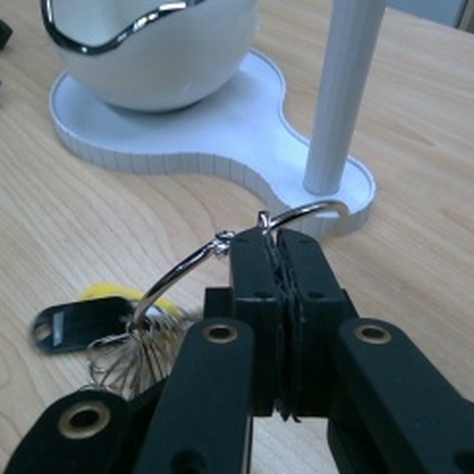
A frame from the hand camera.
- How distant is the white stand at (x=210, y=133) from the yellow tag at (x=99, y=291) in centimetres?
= 12
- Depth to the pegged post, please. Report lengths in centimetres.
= 19
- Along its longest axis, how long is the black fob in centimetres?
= 4
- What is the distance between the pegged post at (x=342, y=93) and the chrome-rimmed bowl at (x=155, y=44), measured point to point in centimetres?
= 10
